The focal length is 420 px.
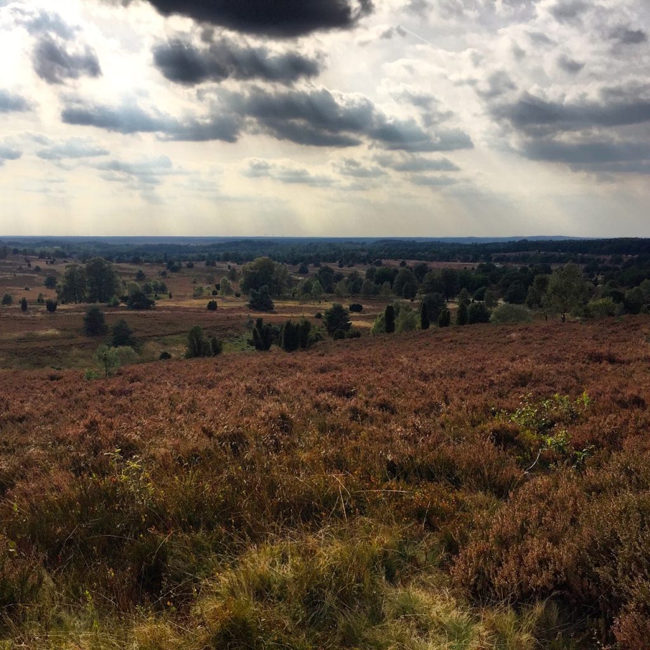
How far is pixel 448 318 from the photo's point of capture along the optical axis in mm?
62719

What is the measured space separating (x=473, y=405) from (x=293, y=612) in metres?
7.08

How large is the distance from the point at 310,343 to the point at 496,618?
54517 mm

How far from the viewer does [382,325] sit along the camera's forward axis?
230 feet

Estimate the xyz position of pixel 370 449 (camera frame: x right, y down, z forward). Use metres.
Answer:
(0.68, 1.86, 6.25)

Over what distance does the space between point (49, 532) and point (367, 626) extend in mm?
3349

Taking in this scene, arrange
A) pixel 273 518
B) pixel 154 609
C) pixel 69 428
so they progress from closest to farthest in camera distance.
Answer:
pixel 154 609 → pixel 273 518 → pixel 69 428

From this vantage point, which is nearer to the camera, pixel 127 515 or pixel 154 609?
pixel 154 609

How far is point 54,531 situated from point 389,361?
1596 centimetres

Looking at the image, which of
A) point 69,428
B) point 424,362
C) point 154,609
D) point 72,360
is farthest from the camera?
point 72,360

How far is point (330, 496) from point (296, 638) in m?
1.91

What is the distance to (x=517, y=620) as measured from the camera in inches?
119

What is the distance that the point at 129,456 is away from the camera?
669cm

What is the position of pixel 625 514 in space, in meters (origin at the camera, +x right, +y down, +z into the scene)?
(2.67, 1.68, 3.73)

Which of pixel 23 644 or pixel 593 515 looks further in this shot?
pixel 593 515

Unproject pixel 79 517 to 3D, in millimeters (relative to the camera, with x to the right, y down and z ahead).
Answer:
(-2601, 2042, 4449)

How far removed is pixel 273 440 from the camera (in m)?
6.79

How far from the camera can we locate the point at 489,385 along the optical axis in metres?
11.9

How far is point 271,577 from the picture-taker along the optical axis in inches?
133

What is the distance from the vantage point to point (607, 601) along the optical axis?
10.2 ft

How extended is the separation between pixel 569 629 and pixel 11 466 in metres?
7.66

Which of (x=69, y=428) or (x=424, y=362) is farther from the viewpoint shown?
(x=424, y=362)

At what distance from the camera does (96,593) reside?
3393 millimetres
